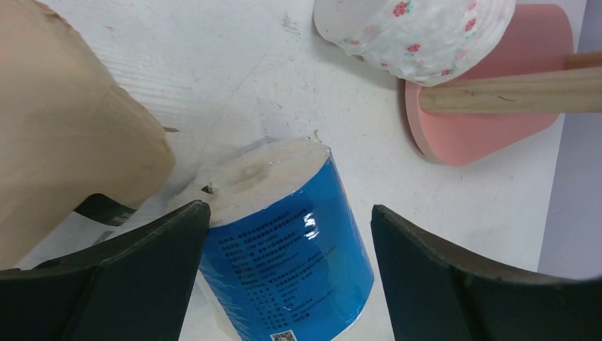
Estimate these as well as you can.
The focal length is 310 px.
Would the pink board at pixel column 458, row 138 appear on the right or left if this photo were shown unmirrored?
right
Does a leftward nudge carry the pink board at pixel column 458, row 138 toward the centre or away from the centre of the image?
toward the centre
